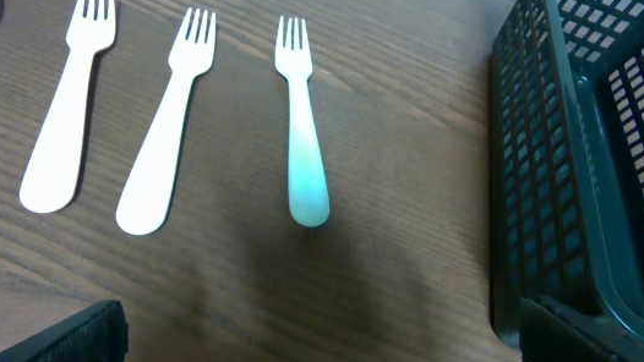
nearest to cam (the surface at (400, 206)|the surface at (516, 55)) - The surface at (400, 206).
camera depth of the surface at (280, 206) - 22.0 cm.
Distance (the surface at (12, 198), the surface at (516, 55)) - 31.2 cm.
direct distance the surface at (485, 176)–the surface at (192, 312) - 20.1 cm.
